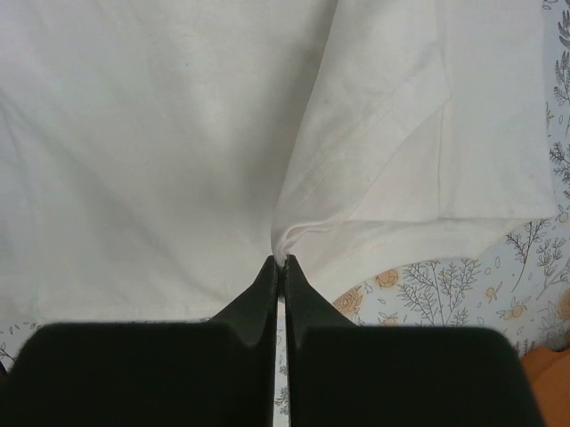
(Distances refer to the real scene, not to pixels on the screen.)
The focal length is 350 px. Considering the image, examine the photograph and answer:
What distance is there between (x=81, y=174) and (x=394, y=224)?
0.217 m

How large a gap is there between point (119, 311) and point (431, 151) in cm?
24.9

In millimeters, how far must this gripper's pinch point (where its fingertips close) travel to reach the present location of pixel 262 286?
45

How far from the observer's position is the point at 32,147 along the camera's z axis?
200 millimetres

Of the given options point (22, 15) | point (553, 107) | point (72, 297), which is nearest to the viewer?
point (22, 15)

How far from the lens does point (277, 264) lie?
0.430ft

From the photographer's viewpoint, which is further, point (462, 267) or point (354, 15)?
point (462, 267)

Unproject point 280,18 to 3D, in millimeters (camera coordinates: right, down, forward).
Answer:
(-3, -119, 207)

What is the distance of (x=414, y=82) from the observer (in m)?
0.228

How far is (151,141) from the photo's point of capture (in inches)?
8.37

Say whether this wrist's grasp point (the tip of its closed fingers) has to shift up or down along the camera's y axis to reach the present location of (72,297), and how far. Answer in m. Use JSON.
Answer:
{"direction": "down", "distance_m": 0.034}

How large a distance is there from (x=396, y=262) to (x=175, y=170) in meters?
0.180

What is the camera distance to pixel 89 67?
0.194 metres

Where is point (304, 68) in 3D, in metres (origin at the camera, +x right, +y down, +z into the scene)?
(0.012, -0.094, 0.219)

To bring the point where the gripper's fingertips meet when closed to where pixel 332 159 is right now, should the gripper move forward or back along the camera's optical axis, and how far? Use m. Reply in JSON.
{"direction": "forward", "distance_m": 0.054}

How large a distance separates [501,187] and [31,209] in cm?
33.4

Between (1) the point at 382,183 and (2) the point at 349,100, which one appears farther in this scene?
(1) the point at 382,183

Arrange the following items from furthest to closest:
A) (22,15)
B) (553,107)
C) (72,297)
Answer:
(553,107), (72,297), (22,15)

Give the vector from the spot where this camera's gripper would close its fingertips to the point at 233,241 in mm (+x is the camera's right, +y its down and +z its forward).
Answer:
(-34, -2, 94)

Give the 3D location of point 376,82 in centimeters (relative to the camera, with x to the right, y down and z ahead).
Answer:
(5.7, -8.4, 21.7)

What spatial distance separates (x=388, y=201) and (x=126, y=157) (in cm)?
18.1

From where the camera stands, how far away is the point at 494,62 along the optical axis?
0.244 metres

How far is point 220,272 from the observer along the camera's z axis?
248 millimetres

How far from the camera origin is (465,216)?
0.913 ft

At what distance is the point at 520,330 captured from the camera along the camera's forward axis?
0.332 meters

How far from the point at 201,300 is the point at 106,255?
0.232 ft
